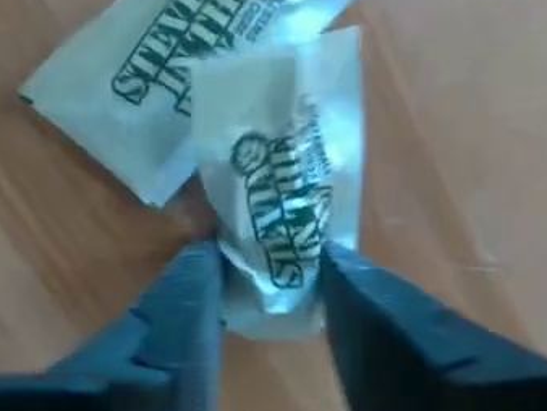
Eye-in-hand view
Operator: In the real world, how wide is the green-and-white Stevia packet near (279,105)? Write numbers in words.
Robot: three centimetres
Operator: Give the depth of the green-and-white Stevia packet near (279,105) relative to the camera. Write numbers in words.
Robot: eight centimetres
